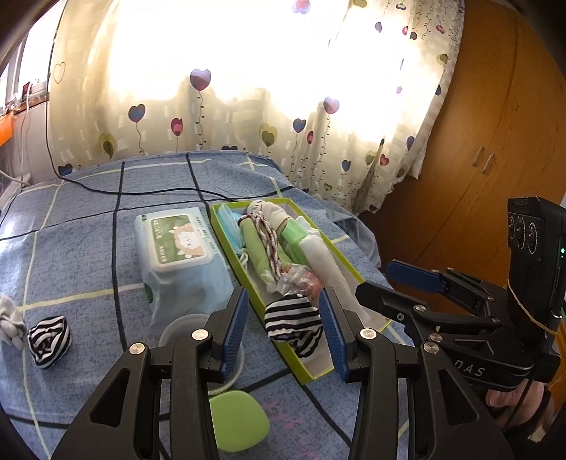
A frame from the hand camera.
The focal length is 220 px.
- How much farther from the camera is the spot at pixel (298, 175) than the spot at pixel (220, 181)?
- 33.9 cm
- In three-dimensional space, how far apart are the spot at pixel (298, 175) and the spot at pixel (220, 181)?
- 40.8 cm
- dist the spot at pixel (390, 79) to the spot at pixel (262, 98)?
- 51.5 cm
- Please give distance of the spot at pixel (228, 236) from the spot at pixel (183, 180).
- 21.3 cm
